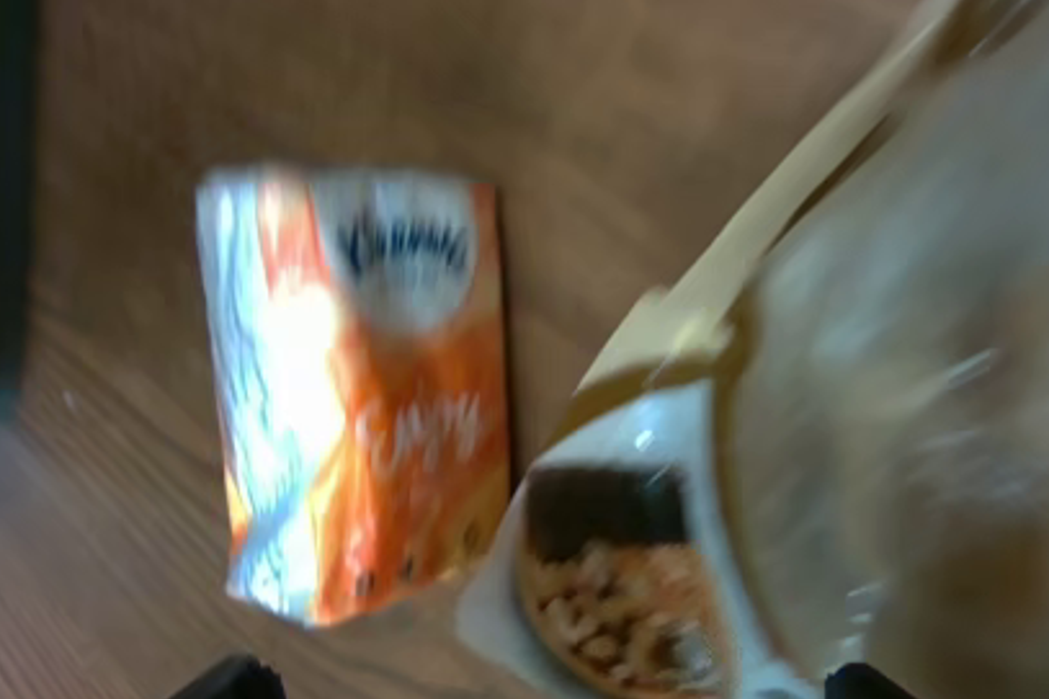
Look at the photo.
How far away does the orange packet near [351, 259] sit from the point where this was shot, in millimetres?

Maybe 132 millimetres.

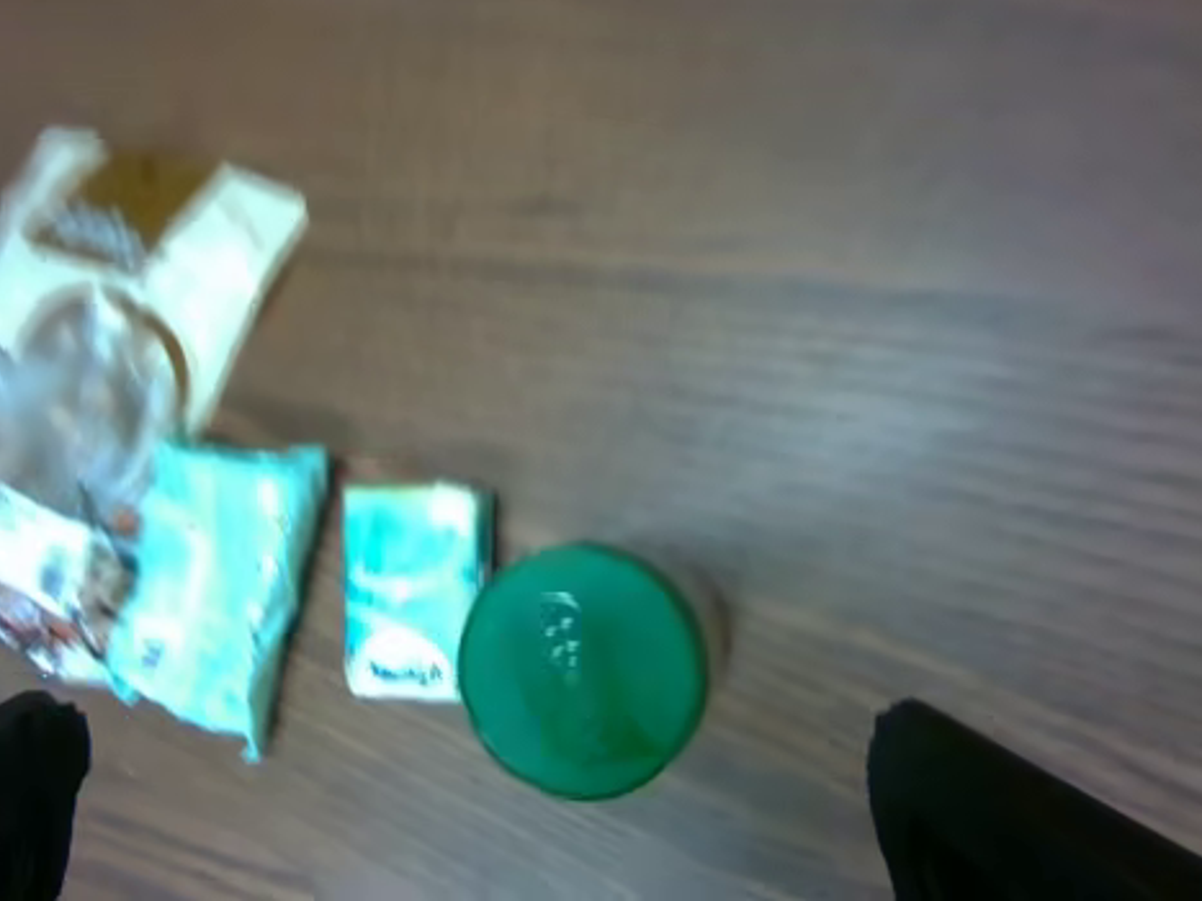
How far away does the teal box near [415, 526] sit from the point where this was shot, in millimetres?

Maybe 297 millimetres.

